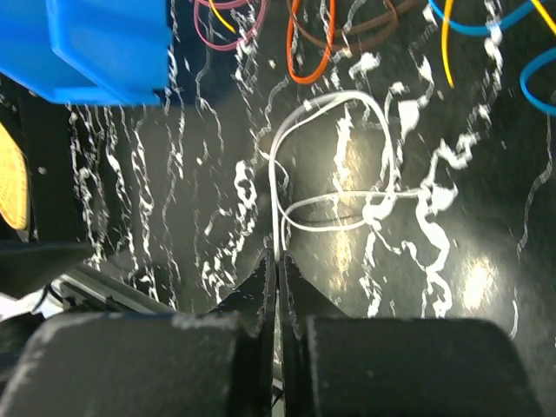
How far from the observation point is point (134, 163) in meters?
0.415

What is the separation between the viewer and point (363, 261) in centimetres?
27.6

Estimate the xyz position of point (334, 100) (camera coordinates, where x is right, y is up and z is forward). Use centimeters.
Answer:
(4.1, 8.6, 26.1)

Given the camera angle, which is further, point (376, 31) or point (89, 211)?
point (89, 211)

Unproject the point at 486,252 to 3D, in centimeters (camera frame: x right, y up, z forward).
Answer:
(13.7, -2.7, 22.5)

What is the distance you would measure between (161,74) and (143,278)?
0.263 meters

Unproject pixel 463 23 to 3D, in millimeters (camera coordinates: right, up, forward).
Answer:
(112, 116, 206)

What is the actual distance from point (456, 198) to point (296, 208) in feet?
0.418

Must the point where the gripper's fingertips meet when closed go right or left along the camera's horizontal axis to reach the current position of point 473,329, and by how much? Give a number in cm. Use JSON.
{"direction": "right", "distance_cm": 2.1}

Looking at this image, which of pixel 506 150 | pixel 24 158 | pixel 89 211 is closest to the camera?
pixel 506 150

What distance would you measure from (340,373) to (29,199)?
1.925 feet

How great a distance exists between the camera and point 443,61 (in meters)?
0.215

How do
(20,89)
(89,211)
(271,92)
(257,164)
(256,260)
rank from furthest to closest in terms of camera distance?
1. (89,211)
2. (20,89)
3. (256,260)
4. (257,164)
5. (271,92)

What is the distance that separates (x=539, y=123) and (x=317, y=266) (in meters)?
0.187

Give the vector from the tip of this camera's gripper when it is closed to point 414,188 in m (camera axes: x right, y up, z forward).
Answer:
(0.097, 0.037, 0.093)

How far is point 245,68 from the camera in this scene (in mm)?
299

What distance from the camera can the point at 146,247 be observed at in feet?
1.437

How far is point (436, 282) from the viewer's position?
247 millimetres

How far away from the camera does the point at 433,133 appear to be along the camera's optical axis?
0.228 metres

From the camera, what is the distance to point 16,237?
56.5cm

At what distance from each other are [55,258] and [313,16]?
0.288m

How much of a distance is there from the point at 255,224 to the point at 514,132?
21.7 centimetres

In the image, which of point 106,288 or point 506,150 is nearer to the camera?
point 506,150

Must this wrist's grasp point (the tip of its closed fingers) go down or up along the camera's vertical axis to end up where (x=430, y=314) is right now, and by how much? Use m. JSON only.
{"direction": "down", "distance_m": 0.057}

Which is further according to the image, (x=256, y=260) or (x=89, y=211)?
(x=89, y=211)

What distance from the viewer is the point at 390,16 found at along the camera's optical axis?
0.746 feet

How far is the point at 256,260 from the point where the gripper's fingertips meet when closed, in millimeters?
193
